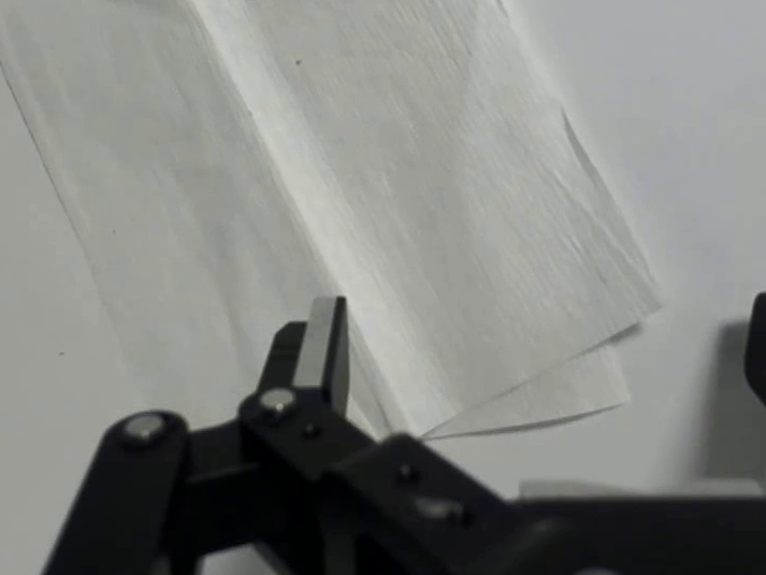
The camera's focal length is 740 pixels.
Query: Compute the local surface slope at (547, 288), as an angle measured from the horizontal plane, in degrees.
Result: 3 degrees.
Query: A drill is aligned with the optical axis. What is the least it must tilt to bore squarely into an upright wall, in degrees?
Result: 64 degrees.
